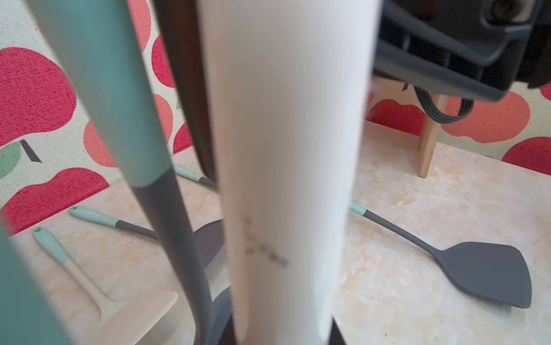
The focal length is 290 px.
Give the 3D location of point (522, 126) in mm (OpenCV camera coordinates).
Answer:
(540, -95, 605)

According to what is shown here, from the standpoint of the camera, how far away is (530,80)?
0.240 ft

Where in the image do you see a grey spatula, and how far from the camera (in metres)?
(483,271), 0.381 metres

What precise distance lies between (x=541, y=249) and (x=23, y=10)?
831 millimetres

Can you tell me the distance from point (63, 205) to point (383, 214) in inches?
22.44

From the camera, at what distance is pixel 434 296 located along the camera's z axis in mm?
372

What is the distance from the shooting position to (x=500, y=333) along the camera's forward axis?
33.5 cm

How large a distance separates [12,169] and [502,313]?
71.6cm

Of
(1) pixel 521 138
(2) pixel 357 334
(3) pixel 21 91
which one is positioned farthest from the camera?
(1) pixel 521 138

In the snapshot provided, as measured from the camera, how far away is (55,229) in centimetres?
47.4

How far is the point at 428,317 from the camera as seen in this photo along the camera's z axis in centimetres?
35.1

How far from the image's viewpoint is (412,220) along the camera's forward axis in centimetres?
47.5

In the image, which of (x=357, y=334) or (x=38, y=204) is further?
(x=38, y=204)

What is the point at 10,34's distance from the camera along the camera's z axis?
405mm

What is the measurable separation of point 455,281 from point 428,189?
19.6 cm

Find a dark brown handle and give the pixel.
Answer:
[170,28]

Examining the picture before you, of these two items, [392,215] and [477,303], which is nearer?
[477,303]

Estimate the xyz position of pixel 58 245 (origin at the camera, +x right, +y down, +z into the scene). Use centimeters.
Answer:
(-32.5, 10.1, 44.4)

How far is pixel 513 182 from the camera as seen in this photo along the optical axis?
0.55m
